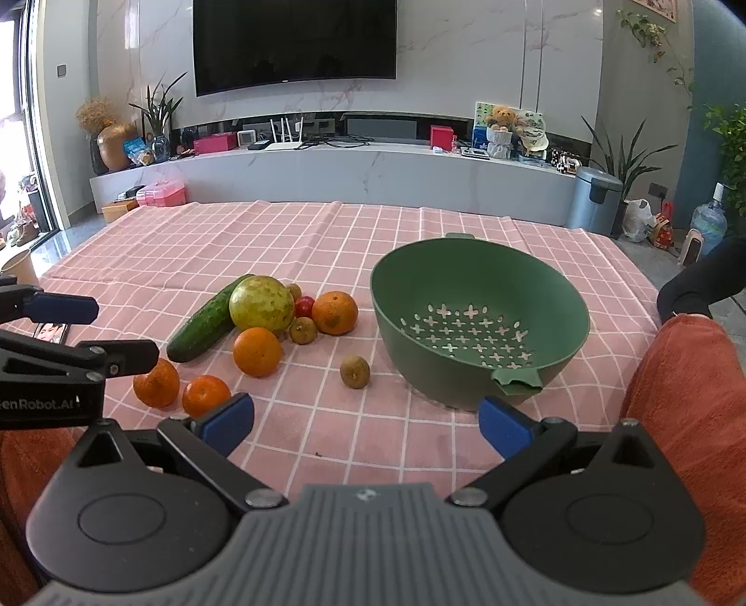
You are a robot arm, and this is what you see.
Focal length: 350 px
> Is the orange at pixel (257, 350) more than 2 cm wide, edge to edge?
yep
> Check whether the small brown fruit at pixel (353, 369) measures more than 1 cm from side to side.
yep
> From the camera, how far is the pink checked cloth in cm? Roughly is fine. Tell me briefly.
Approximately 49 cm.
> How far is the orange at pixel (257, 350) from me, looking through this camera in cm? Roughly is fine. Tell me briefly.
That's 29 cm.
> The red cherry tomato is how far from the camera in cm? Roughly is fine. Tell me briefly.
Around 36 cm.
> I'd like the distance from the camera to the small brown fruit at pixel (353, 369). Measure in cm. Roughly is fine. Tell me briefly.
I'd say 29 cm.
